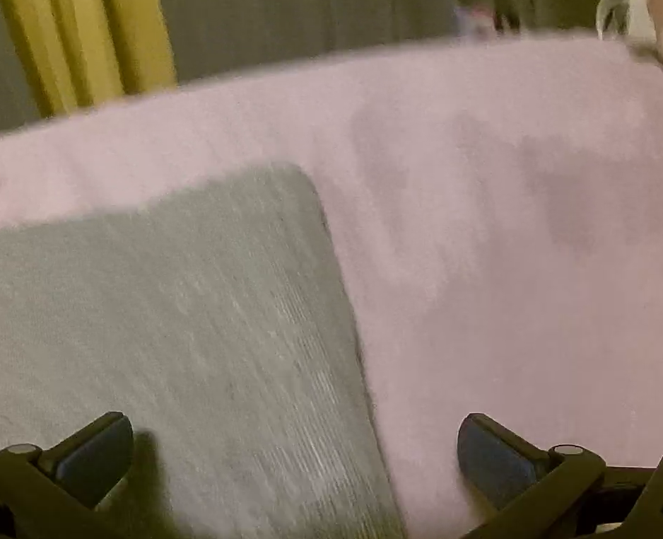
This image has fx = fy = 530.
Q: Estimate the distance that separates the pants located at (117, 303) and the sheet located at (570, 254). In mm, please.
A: 221mm
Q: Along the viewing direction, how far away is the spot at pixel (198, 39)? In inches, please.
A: 45.6in
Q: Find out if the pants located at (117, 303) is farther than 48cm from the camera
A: no
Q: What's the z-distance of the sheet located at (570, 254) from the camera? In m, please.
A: 0.249m
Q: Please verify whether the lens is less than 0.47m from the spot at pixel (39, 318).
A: yes
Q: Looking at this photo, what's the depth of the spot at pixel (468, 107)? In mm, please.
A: 378mm
